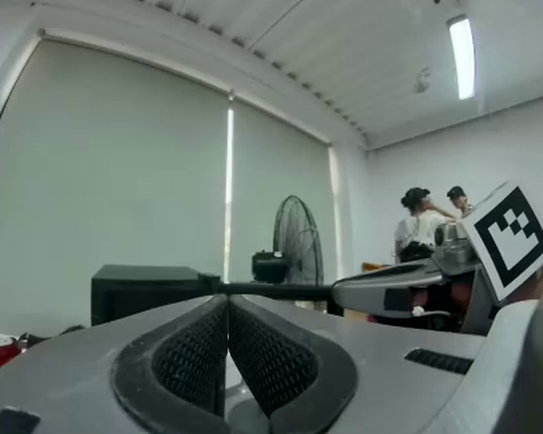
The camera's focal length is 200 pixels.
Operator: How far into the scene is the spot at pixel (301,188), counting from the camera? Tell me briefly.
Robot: Roughly 2.42 m from the viewpoint.
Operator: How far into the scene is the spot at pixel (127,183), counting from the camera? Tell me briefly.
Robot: Roughly 1.07 m from the viewpoint.
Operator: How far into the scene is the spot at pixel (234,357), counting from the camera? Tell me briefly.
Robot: Roughly 0.10 m from the viewpoint.
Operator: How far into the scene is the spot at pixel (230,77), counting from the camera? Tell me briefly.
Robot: Roughly 1.63 m from the viewpoint.
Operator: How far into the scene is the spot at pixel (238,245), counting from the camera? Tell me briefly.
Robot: Roughly 1.69 m from the viewpoint.
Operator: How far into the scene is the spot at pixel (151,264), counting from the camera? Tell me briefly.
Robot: Roughly 1.16 m from the viewpoint.
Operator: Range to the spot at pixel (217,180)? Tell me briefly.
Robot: 1.59 m from the camera.
